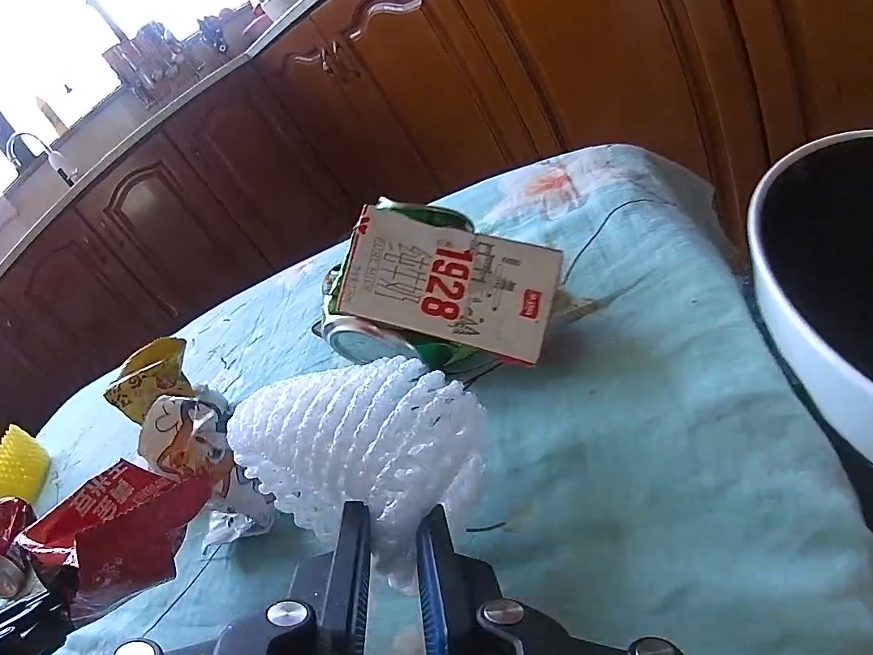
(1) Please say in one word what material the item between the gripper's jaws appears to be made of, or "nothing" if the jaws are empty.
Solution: Foam
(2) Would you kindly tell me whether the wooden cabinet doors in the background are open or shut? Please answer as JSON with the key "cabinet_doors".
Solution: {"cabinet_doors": "shut"}
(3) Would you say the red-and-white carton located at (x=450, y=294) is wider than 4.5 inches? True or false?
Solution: false
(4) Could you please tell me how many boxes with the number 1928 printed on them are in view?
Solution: There is one box with 1928 printed on it.
